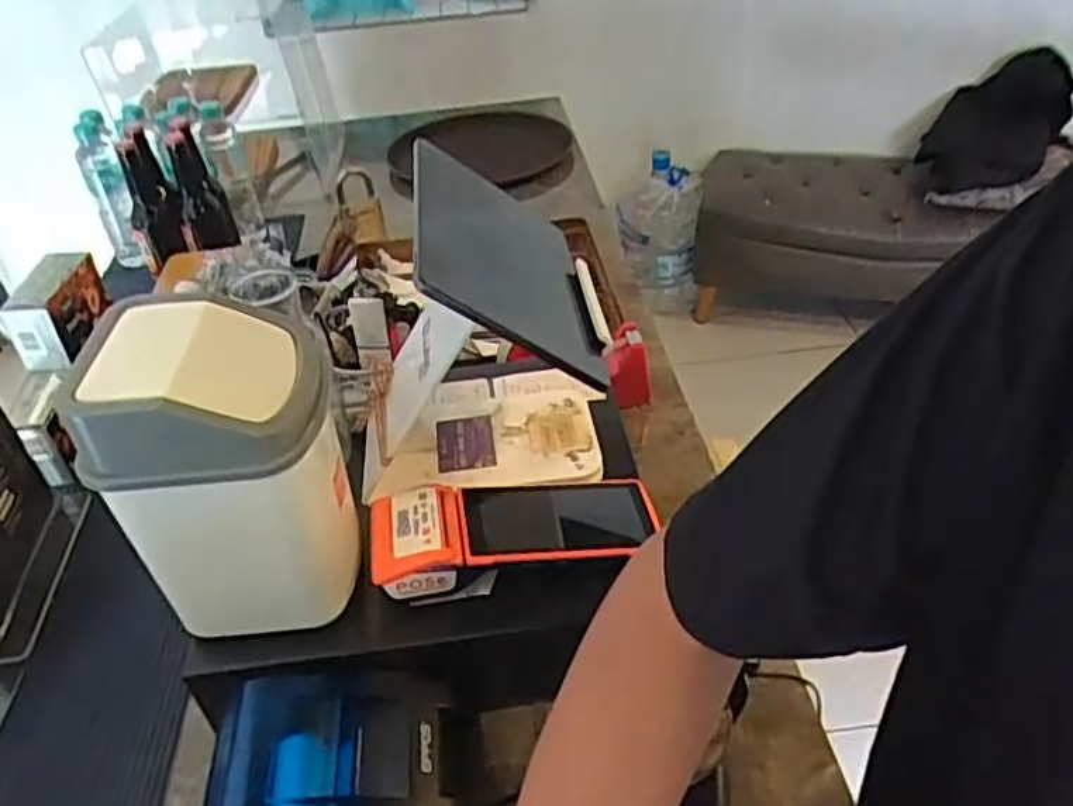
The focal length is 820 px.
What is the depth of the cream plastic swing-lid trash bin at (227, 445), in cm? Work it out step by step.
Edge pixels: (207, 293), (207, 637)
Physical size ≈ 24.0 cm
Apparent size = 637 − 293 = 344 px
Distance from the camera = focal length × physical size ÷ apparent size = 820 × 24.0 ÷ 344 = 57.2 cm
